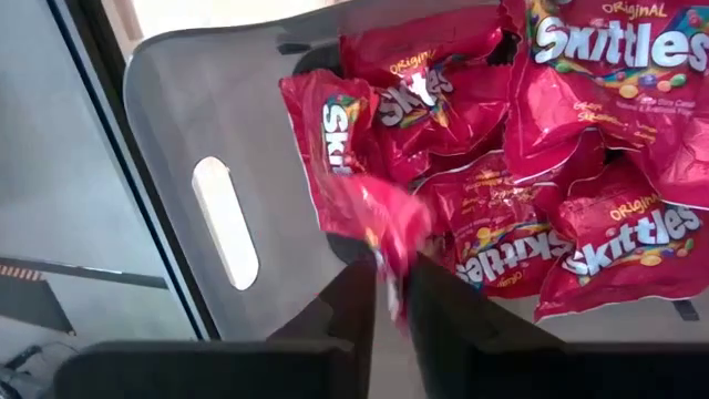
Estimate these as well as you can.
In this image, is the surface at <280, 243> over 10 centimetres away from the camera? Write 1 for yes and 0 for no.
1
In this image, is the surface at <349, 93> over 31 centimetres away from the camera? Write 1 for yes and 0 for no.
0
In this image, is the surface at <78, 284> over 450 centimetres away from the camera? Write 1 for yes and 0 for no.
0
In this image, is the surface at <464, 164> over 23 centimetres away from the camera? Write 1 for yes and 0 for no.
0
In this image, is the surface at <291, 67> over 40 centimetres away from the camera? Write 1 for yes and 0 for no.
0
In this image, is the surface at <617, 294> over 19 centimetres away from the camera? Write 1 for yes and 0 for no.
0
